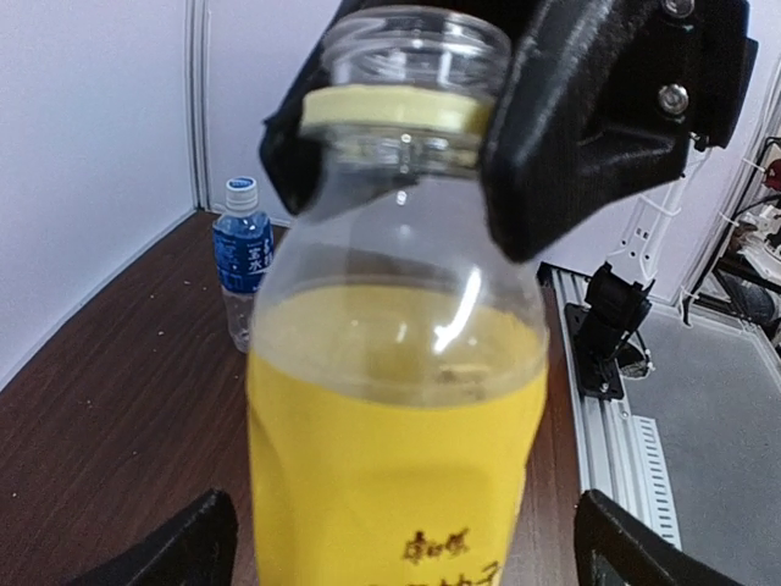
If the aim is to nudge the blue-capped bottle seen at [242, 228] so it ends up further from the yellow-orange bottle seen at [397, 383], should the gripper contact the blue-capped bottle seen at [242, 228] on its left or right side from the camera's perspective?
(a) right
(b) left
(a)
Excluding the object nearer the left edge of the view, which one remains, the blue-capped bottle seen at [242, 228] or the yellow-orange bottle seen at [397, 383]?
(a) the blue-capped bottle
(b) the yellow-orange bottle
(b)
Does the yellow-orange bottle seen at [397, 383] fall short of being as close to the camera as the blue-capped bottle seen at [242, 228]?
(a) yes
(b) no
(b)
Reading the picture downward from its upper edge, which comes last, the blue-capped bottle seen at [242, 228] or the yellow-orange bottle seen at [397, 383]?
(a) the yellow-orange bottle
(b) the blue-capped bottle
(a)
